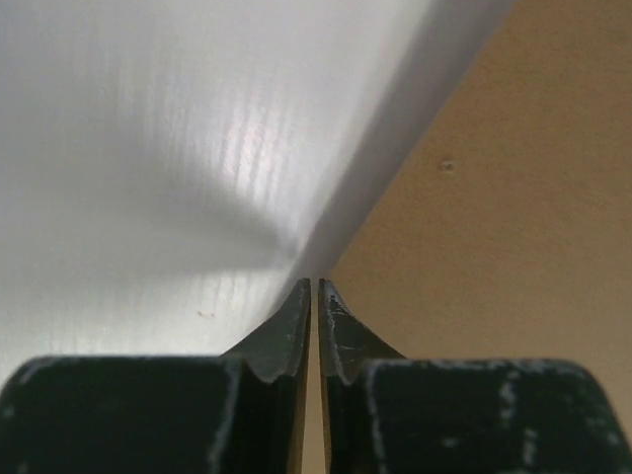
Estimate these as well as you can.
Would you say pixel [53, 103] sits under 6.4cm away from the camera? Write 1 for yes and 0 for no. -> 0
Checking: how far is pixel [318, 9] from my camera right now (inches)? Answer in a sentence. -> Relative to the camera, pixel [318, 9] sits at a depth of 5in.
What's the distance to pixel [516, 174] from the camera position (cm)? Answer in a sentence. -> Measured from the camera, pixel [516, 174] is 15cm away.
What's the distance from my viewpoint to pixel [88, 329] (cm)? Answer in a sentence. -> The estimated depth of pixel [88, 329] from the camera is 13cm.
